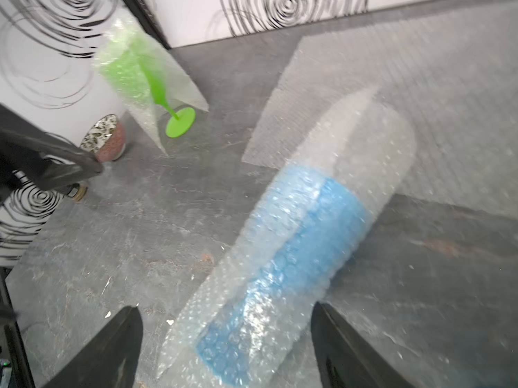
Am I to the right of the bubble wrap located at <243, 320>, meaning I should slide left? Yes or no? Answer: no
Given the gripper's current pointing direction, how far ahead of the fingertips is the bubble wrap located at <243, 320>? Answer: 5.5 centimeters
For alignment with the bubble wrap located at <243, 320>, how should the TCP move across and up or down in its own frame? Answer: 1.2 centimeters right; 8.1 centimeters down
